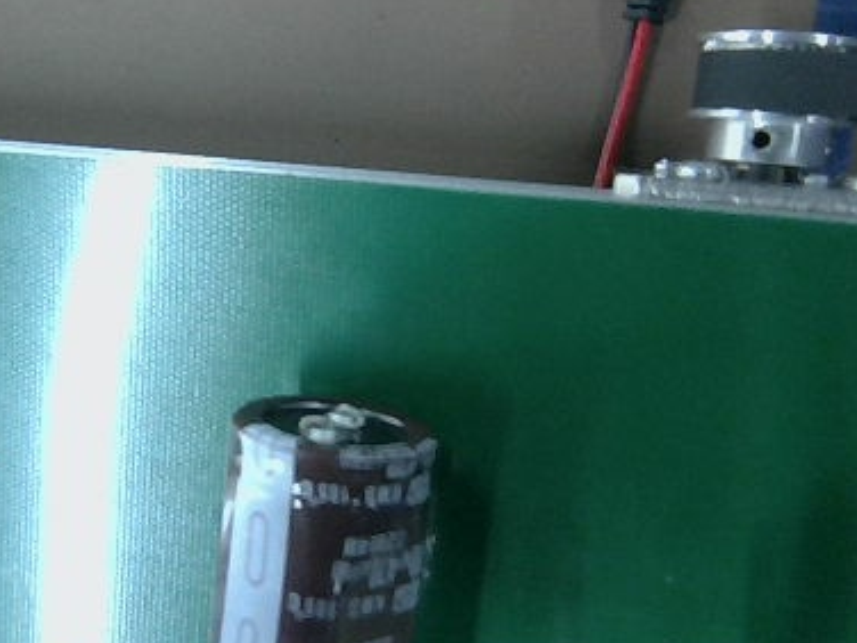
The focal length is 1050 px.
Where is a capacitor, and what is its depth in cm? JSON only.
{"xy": [327, 514], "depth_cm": 14.3}
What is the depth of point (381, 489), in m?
0.143
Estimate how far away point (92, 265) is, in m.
0.180
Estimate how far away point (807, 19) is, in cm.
20.7
